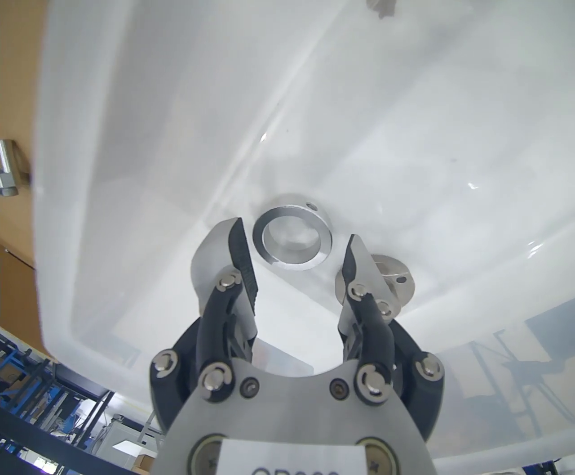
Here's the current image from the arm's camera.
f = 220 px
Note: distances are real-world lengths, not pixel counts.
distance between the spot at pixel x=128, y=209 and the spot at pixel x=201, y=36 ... 5in
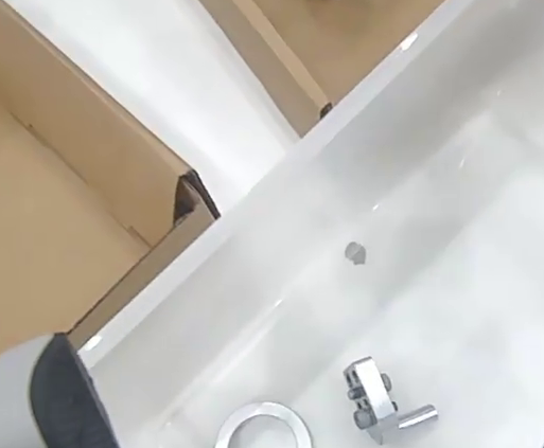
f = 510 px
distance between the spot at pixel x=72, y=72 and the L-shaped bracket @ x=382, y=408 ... 8in
